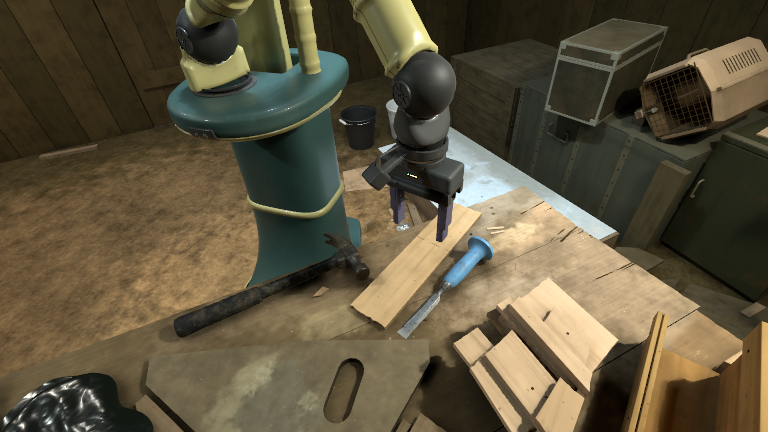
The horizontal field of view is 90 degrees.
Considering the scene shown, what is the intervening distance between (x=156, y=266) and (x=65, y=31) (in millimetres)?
1771

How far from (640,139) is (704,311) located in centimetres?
71.0

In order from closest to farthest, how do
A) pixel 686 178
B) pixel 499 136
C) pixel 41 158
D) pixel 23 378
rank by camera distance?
pixel 23 378
pixel 686 178
pixel 499 136
pixel 41 158

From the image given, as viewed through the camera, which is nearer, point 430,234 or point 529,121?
point 430,234

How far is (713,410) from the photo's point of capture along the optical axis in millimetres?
483

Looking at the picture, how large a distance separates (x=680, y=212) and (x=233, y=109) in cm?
180.2

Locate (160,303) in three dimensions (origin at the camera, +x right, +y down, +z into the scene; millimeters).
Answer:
(-964, 377, 1645)

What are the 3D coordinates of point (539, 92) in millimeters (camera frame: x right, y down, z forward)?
(788, -625, 1933)

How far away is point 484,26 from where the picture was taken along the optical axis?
11.152 feet

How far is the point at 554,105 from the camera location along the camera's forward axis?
1.722 m

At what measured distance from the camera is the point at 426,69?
0.422m

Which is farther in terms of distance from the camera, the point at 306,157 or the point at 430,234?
the point at 306,157

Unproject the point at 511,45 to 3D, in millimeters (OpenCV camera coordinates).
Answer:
(860, -1150, 2573)

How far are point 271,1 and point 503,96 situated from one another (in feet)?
5.345

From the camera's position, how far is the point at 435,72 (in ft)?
1.388

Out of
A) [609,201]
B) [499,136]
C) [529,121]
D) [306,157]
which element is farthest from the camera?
[499,136]

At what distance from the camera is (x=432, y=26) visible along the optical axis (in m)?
3.470

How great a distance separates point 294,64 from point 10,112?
2680mm

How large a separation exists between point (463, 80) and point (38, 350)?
252.5 cm

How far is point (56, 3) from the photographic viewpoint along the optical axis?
2306mm

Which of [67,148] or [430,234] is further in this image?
[67,148]

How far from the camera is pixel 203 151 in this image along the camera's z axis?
8.618 feet

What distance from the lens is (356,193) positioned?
2179mm
